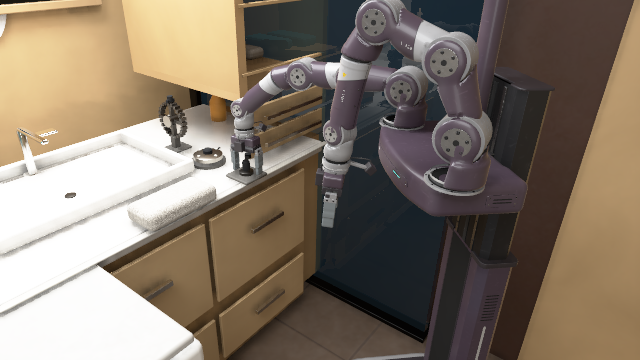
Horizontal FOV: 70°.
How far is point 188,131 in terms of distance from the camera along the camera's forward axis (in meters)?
2.046

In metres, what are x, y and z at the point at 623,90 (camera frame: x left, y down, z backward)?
(-0.943, -0.278, -1.419)

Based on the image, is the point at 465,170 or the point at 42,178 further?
the point at 42,178

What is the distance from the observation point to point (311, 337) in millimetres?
2147

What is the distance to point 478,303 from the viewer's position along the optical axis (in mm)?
1273

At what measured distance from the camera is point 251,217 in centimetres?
177.3

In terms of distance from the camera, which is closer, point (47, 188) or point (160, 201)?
point (160, 201)

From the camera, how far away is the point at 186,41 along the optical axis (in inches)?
66.71

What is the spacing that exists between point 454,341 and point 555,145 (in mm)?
765

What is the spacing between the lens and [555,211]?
5.502 ft

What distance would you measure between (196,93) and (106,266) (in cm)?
135.0

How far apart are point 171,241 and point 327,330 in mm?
1020

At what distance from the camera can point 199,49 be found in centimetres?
166.7

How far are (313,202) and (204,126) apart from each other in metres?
0.633

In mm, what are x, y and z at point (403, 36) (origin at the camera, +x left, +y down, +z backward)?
(-163, -281, -893)

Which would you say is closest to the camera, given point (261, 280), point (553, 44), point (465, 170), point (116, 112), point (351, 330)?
point (465, 170)

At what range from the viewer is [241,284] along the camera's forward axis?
185.2 centimetres

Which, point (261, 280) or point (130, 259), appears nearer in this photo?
point (130, 259)

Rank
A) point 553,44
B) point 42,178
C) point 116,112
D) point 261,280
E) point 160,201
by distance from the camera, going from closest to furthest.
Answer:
1. point 160,201
2. point 553,44
3. point 42,178
4. point 261,280
5. point 116,112

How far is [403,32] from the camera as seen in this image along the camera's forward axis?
35.10 inches

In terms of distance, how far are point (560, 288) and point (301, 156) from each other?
113.8 centimetres

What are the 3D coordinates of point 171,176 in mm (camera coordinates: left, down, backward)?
(526, -12, -1615)

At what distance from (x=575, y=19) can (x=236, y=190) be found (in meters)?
1.222
